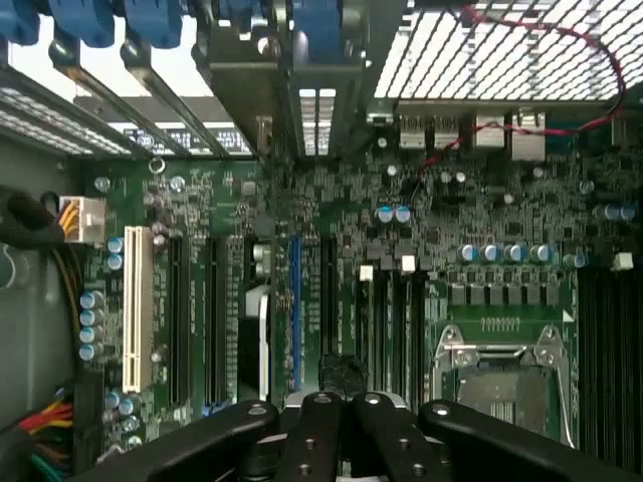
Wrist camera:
Q: Compare the depth of point <56, 124> and point <634, 281>. Which is farther?
A: Point <634, 281>
Q: How far away from the viewer does point <317, 129> sit?
A: 16.4 centimeters
Q: What's the distance from my viewpoint to point <588, 355>?
A: 21.7 centimeters
Q: What distance is point <422, 323> from the camera at?
A: 21.6 centimeters
Q: Please compute the straight-line distance between point <422, 323> and point <511, 259>.
A: 6.1 centimeters
Q: How far away from the viewer does point <511, 259> sit?
A: 21.8 centimeters
Q: How far is point <63, 434> from me, looking through this camera?
A: 19.0 centimeters
